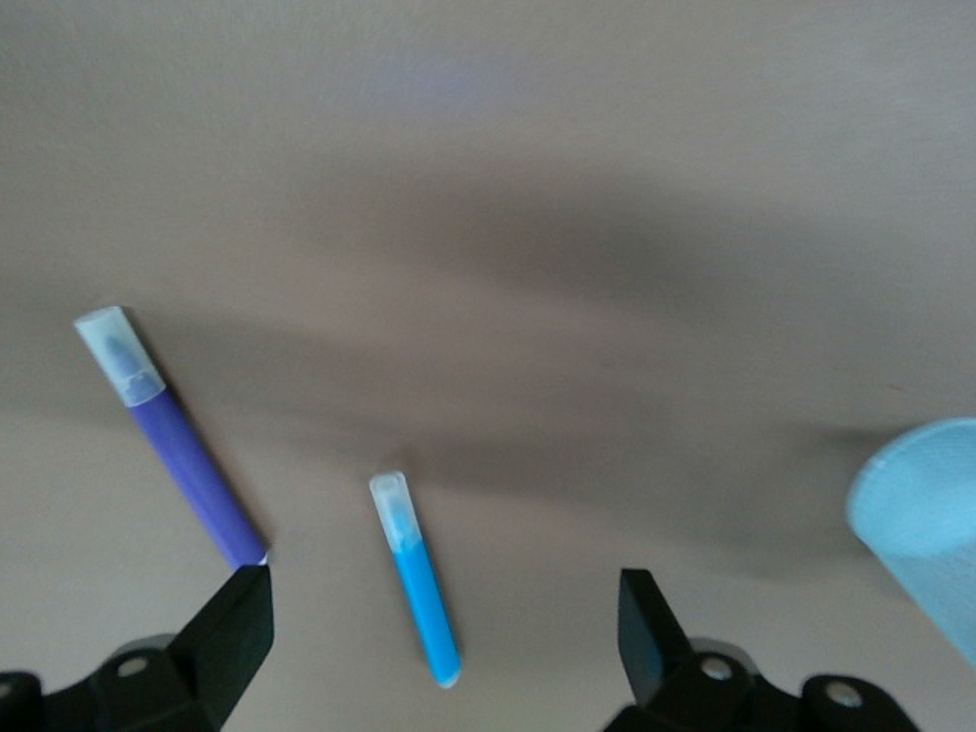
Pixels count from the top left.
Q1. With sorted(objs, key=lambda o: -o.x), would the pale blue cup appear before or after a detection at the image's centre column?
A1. before

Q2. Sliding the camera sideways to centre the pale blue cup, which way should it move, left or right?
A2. right

